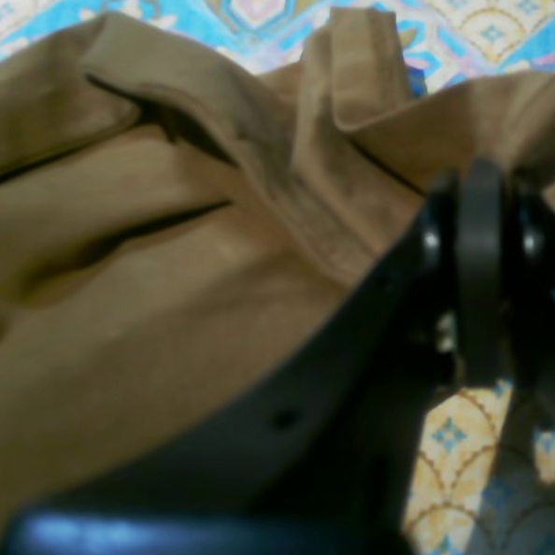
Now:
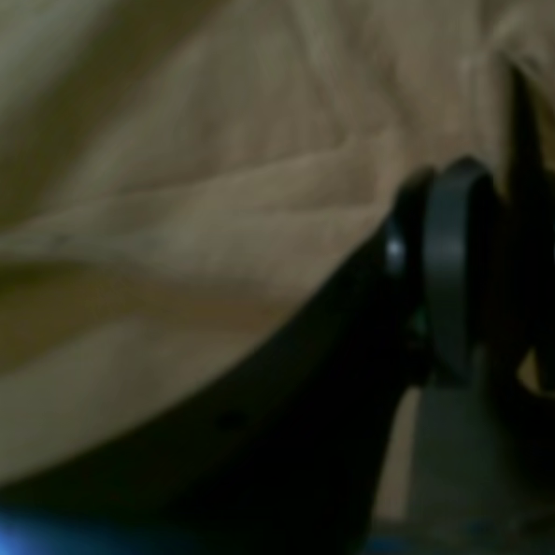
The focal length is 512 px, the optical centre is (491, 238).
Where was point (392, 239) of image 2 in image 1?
moved
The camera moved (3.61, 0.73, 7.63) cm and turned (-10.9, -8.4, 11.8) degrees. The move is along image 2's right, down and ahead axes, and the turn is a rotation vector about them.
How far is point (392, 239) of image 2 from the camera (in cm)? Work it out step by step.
Match in image 1: it moved, so can't triangulate
Estimated depth ≈ 8.7 cm
